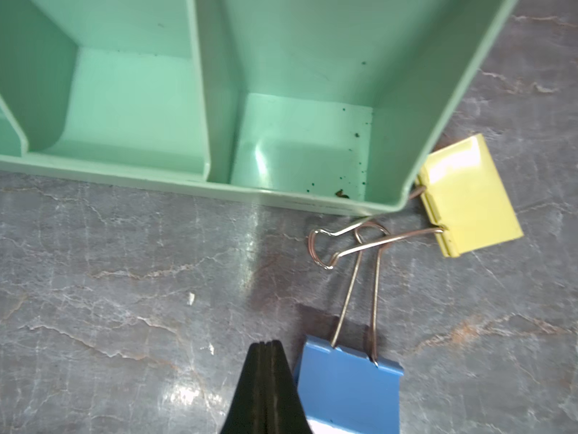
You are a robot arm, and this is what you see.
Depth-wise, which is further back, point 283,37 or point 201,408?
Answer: Point 201,408.
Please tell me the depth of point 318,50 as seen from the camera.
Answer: 106 millimetres.
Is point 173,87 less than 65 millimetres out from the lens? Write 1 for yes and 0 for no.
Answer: 0
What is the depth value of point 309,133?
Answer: 143 millimetres.
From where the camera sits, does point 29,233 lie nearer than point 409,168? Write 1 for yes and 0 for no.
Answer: 0
